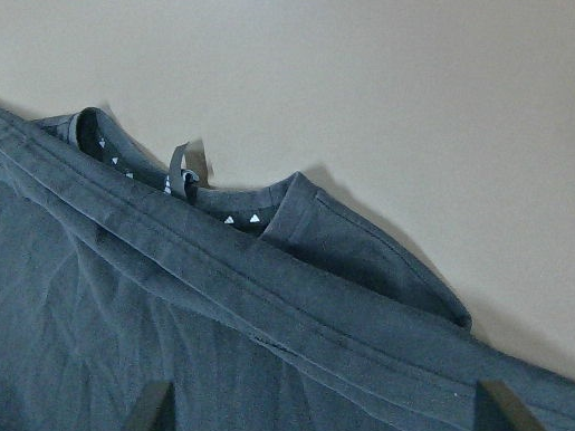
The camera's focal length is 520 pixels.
**From this vantage point, how far off is the surface at [505, 352]? Round it.**
around 25 cm

**How do the surface at [451, 32] and the surface at [47, 228] compare, which is closer to the camera?**
the surface at [451, 32]

**Give me the depth of the surface at [134, 333]. Round it.**
around 36 cm

**Camera-to-surface at [108, 216] range? Round it.**
around 36 cm

**For this image, is the surface at [39, 19] less than 20 cm away from the camera? Write 1 for yes and 0 for no.**
0

